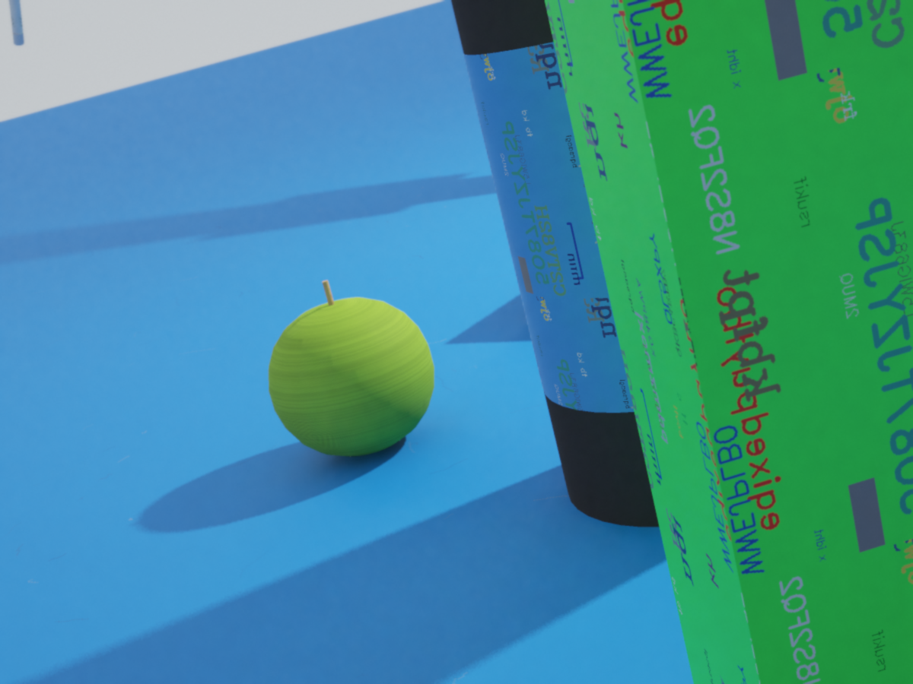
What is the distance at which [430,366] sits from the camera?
0.539 m

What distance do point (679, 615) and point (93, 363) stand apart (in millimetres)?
590

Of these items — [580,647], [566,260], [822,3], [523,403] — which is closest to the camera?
[822,3]

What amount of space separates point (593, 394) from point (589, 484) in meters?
0.035

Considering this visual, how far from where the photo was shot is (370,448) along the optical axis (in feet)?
1.744

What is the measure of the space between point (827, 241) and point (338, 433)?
318 millimetres

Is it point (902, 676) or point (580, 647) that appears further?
point (580, 647)

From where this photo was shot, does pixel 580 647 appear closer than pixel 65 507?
Yes

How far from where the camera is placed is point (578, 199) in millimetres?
391

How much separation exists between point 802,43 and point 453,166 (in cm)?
101.0

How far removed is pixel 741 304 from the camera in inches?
8.98

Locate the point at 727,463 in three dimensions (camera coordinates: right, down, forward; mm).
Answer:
(48, 22, 235)

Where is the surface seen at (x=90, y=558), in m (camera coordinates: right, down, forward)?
(-0.142, 0.084, 0.512)

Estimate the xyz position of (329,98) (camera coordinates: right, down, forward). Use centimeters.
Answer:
(-21.7, -41.5, 225.1)

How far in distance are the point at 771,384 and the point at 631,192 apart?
4.2 centimetres

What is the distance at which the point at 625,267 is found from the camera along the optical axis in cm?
25.8

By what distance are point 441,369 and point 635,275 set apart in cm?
38.5

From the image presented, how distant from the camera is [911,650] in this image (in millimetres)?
251

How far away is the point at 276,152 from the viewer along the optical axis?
65.88 inches

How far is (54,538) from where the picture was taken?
1.781ft

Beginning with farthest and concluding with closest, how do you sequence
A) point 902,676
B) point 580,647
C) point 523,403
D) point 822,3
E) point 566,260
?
point 523,403
point 566,260
point 580,647
point 902,676
point 822,3

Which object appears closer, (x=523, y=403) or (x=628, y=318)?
(x=628, y=318)

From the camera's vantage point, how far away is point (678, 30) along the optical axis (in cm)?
21.5
